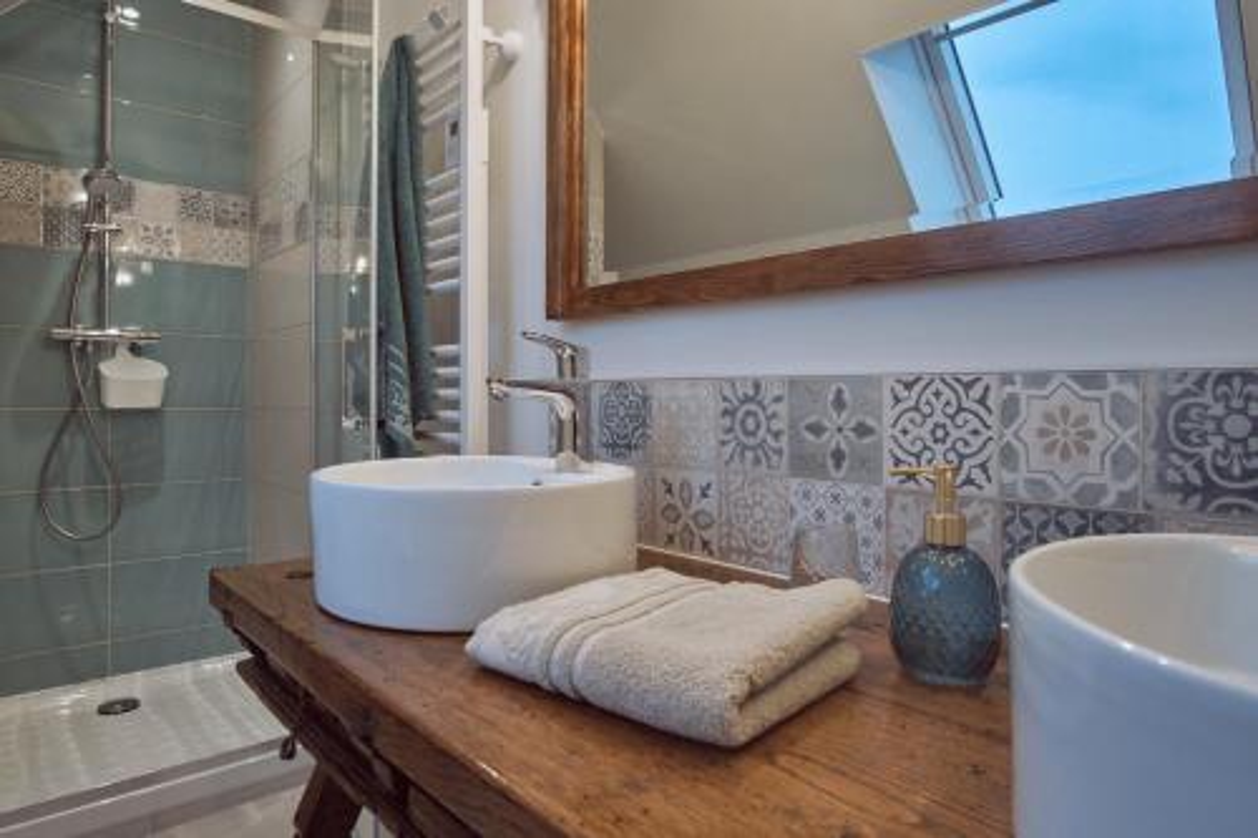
Quick check: how far is the wooden vanity countertop near column 620, row 758 from the folded white towel near column 680, row 650? approx. 9.1 cm
Estimate the camera's range to the soap dispenser. approx. 75.7 cm
closest to cam between the folded white towel near column 680, row 650 and the green hanging towel near column 401, row 260? the folded white towel
Which of these two is further from the camera: the wooden vanity countertop, the shower hose? the shower hose
In the actual world, the soap dispenser near column 944, row 597 is how far from the green hanging towel near column 401, row 260? approx. 114.4 cm
distance camera point column 1254, row 700 approx. 40.8 cm
